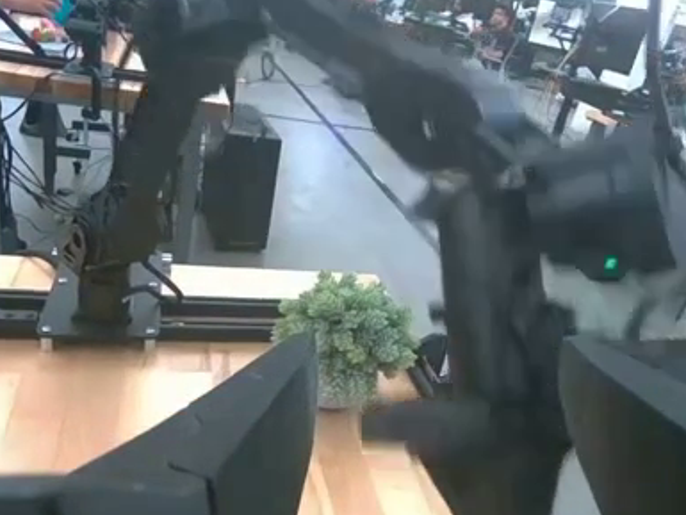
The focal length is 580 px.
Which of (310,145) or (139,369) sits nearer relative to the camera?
(139,369)

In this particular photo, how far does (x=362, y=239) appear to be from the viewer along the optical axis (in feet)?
10.880

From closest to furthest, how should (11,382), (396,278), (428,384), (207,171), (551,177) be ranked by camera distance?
1. (551,177)
2. (11,382)
3. (428,384)
4. (207,171)
5. (396,278)

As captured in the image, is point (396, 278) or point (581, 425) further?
point (396, 278)

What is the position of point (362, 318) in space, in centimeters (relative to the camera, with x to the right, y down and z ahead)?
(2.1, 6.2, 59.0)

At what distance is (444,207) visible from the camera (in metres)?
0.317

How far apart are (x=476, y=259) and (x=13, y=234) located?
2.002 metres

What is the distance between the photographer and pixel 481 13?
16.304 ft

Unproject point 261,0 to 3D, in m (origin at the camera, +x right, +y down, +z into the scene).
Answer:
(-0.055, -0.174, 0.400)

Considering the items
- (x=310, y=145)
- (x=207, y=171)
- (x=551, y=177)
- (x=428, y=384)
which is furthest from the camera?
(x=310, y=145)

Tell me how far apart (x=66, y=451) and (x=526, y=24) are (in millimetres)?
5195

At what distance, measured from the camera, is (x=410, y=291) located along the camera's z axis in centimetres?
286.3

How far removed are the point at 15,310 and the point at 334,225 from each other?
2.792m

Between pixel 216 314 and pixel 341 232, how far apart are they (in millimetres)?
2605

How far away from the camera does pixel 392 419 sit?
269 millimetres

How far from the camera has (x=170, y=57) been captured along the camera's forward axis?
46.2 cm

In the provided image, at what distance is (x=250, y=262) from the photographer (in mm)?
2786

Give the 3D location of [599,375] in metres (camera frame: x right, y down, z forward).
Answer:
(0.039, 0.018, 0.086)

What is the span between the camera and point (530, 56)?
4.972m

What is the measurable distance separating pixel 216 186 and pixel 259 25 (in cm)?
230.2

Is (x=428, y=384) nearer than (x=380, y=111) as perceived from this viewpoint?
No

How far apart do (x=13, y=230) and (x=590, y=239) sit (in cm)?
204.4

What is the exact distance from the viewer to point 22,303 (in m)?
0.675
